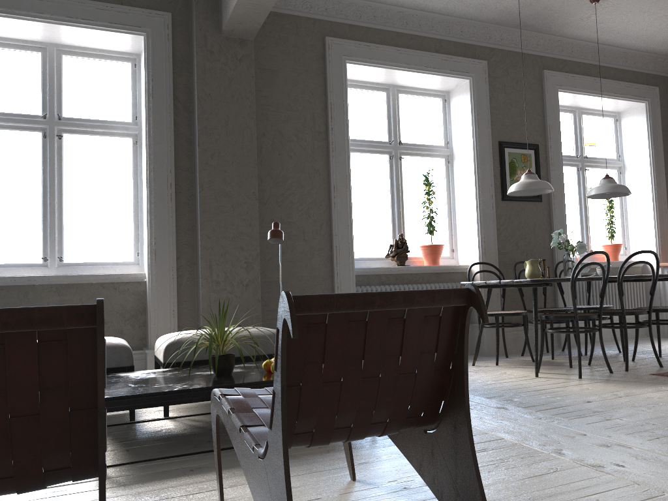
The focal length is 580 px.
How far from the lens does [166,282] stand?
447cm

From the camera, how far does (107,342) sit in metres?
3.35

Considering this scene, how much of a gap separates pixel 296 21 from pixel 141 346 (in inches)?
121

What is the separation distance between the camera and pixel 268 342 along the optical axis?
3.68m

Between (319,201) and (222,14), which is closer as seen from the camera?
(222,14)

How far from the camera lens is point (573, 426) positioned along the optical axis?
2.81 metres

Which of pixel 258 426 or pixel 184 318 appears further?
pixel 184 318

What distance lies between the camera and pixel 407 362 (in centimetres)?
147

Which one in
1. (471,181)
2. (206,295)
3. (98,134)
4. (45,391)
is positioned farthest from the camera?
(471,181)

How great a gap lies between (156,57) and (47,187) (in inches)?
52.8

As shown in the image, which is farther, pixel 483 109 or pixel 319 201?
pixel 483 109

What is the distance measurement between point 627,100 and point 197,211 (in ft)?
16.9

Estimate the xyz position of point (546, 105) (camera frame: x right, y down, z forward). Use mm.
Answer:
(2007, -1554, 6188)

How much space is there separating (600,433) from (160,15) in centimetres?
428

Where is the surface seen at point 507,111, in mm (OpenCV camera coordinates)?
(1540, -1447, 6002)

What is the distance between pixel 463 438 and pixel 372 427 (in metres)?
0.24

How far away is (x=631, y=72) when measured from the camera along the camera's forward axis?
681cm

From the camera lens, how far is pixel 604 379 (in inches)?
161

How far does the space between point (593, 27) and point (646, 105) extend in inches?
57.6

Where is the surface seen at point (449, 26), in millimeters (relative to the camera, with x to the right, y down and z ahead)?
(893, -2220, 5723)

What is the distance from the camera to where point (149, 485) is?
7.17 ft

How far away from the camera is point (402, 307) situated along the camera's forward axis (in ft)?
4.55

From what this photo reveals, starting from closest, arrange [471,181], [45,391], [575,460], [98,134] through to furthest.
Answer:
[45,391] < [575,460] < [98,134] < [471,181]
